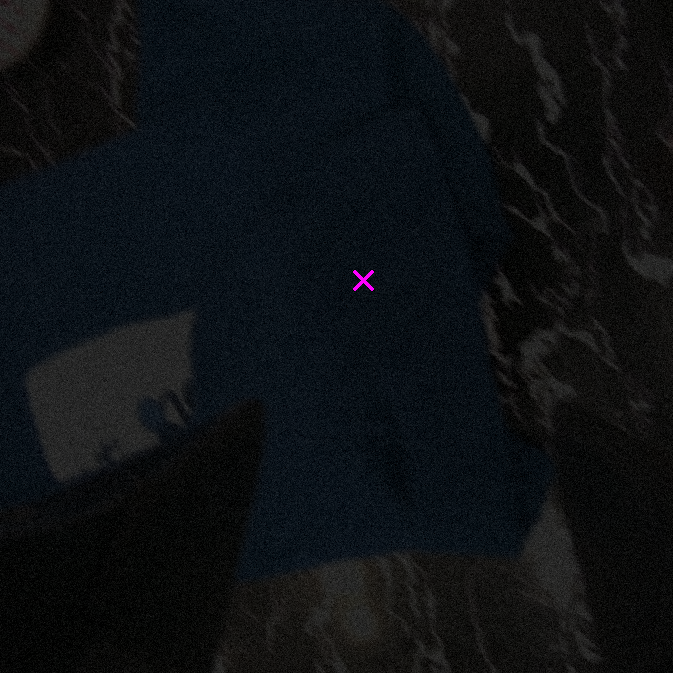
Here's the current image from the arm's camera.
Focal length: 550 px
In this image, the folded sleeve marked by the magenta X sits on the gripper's left.
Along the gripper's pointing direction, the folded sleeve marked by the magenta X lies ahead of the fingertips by 15.2 cm.
